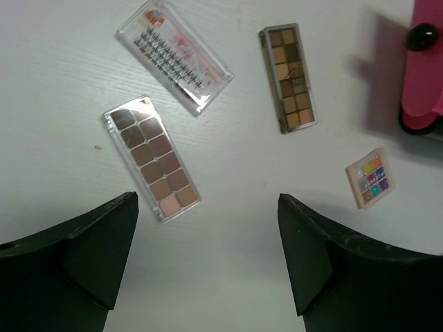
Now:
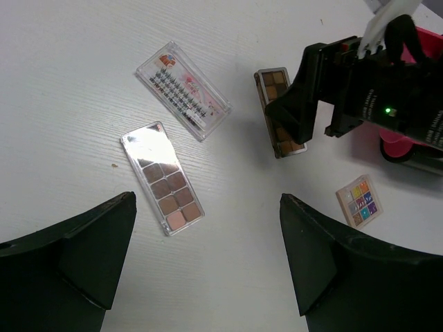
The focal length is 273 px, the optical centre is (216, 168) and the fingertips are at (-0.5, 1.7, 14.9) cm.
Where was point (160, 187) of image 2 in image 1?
[151, 170]
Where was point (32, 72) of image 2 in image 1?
out of view
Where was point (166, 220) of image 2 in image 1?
[159, 206]
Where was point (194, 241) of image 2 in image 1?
[191, 226]
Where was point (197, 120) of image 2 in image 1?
[191, 91]
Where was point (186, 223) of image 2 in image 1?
[181, 208]
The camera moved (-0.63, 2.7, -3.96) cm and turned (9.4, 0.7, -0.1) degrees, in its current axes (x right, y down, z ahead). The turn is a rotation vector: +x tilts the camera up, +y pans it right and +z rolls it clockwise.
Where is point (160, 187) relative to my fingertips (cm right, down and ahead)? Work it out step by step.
In image 1: (151, 170)
Lens distortion: small
Corrected for the turn = (151, 170) rotated by (-9.4, -0.7, 0.1) degrees = (146, 215)
Disparity in y = 215 - 187 = 28 px
Pixels from centre = 215 - 168 = 47 px
Depth = (focal length × move down - pixels from centre × move ahead) / disparity = (273 × 2.7 - 47 × (-3.96)) / 28 = (737.1 - (-186.12)) / 28 = 923.22 / 28 = 33.0 cm
Right of the camera = (x - centre x) × depth / focal length = (160 - 216) × 33.0 / 273 = -6.8 cm
Down from the camera = (y - centre y) × depth / focal length = (187 - 168) × 33.0 / 273 = 2.3 cm
From the fingertips = (right, down, depth) - fingertips = (-6.8, 2.3, 33.0) - (-0.5, 1.7, 14.9) = (-6.3, 0.6, 18.1) cm
Between the fingers? no
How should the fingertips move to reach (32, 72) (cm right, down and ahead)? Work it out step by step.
In image 1: out of view, so can't triangulate
Depth by eye ≈ 28.7 cm
Right of the camera ≈ -19.6 cm
Down from the camera ≈ -10.2 cm
From the fingertips = (right, down, depth) - fingertips = (-19.6, -10.2, 28.7) - (-0.5, 1.7, 14.9) = (-19.1, -11.9, 13.8) cm
Between the fingers? no
